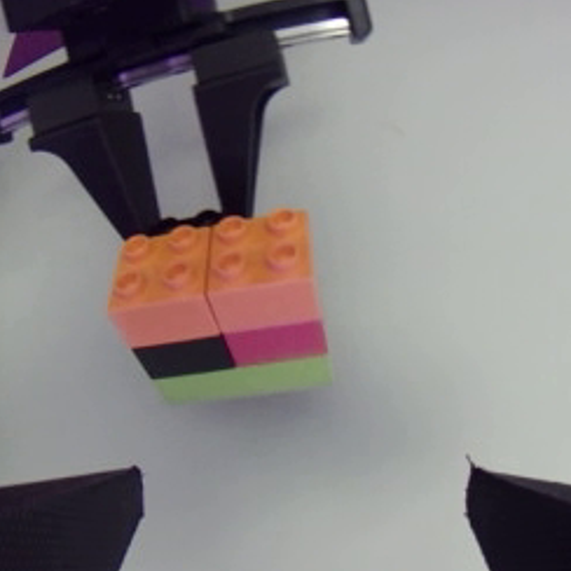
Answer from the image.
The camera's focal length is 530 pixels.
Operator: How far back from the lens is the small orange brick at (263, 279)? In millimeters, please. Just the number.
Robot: 150
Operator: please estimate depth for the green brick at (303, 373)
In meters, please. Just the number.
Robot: 0.179
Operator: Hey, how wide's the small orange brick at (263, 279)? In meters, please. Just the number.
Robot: 0.030
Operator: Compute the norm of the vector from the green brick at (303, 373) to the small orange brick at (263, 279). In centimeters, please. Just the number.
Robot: 4.2
